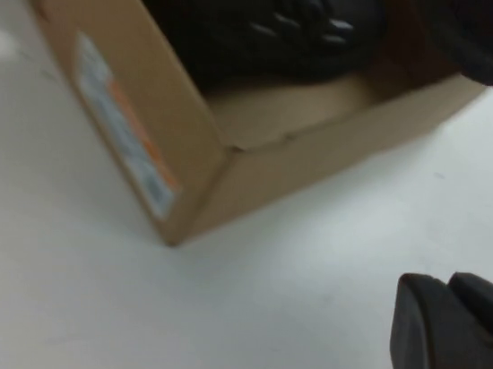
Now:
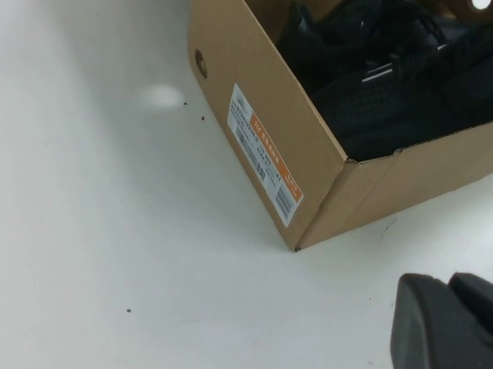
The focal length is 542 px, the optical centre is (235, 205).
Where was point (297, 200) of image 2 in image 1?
[172, 191]
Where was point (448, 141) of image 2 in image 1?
[345, 124]
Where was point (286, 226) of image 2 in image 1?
[161, 218]
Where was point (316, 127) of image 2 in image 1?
[194, 105]
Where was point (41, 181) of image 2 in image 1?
out of view
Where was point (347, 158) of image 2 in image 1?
[233, 146]
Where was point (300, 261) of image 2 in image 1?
[179, 257]
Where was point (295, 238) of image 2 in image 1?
[172, 233]
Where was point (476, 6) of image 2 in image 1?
out of view
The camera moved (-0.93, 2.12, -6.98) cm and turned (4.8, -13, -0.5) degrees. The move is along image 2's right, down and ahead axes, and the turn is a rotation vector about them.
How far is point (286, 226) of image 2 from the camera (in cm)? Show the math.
Same point in image 1: (161, 218)
Lens distortion: small
With the camera's turn undone = (161, 218) rotated by (-4.8, 13, 0.5) degrees = (284, 264)
Parallax in y = 264 − 226 = 38 px
Pixels from centre = 264 − 205 = 59 px
Depth = (focal length × move down − pixels from centre × move ahead) / parallax = (542 × 2.12 − 59 × (-6.98)) / 38 = (1149.04 − (-411.82)) / 38 = 1560.86 / 38 = 41.1 cm
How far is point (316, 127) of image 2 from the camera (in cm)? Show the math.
Same point in image 1: (194, 105)
Lens distortion: small
With the camera's turn undone = (194, 105) rotated by (-4.8, 13, 0.5) degrees = (318, 151)
Parallax in y = 151 − 127 = 24 px
Pixels from centre = 151 − 205 = -54 px
Depth = (focal length × move down − pixels from centre × move ahead) / parallax = (542 × 2.12 − (-54) × (-6.98)) / 24 = (1149.04 − 376.92) / 24 = 772.12 / 24 = 32.2 cm
